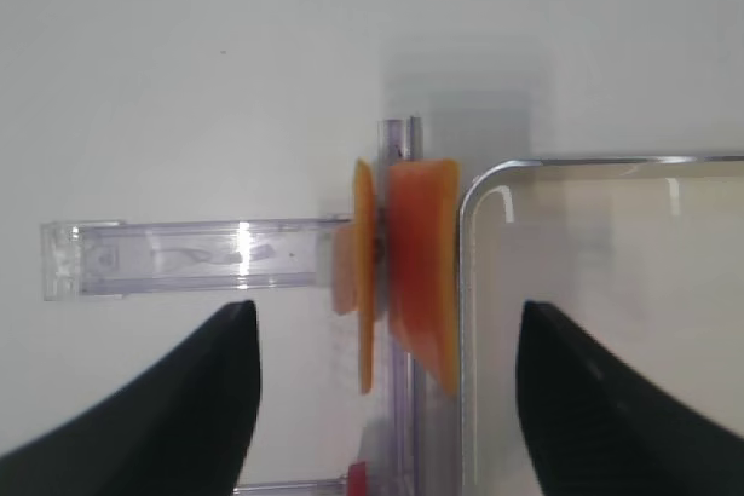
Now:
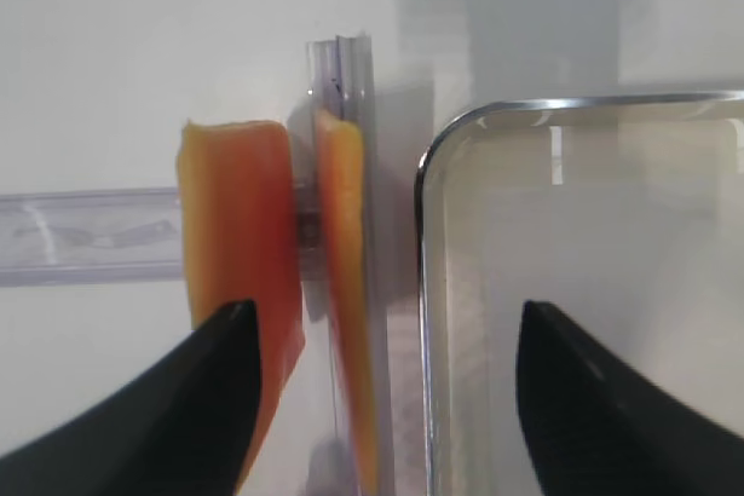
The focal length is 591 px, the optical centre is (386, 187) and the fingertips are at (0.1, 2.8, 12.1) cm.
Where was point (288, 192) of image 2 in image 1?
[372, 222]
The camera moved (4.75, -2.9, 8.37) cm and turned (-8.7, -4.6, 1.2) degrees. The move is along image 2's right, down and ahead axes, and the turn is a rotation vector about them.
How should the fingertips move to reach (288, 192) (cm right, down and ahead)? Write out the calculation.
Same point in image 1: (372, 222)
Lens distortion: small
Corrected for the turn = (372, 222) rotated by (8.7, 4.6, -1.2) degrees = (419, 132)
Parallax in x = 419 − 288 = 131 px
Pixels from centre = 419 − 386 = 33 px
Depth = (focal length × move right − pixels from centre × move ahead) ÷ parallax = (591 × 4.75 − 33 × 8.37) ÷ 131 = (2807.25 − 276.21) ÷ 131 = 2531.04 ÷ 131 = 19.3 cm
Right of the camera = (x − centre x) × depth ÷ focal length = (288 − 386) × 19.3 ÷ 591 = -3.2 cm
Down from the camera = (y − centre y) × depth ÷ focal length = (192 − 187) × 19.3 ÷ 591 = 0.2 cm
From the fingertips = (right, down, depth) − fingertips = (-3.2, 0.2, 19.3) − (0.1, 2.8, 12.1) = (-3.3, -2.6, 7.2) cm
Is that point where the fingertips would close? no
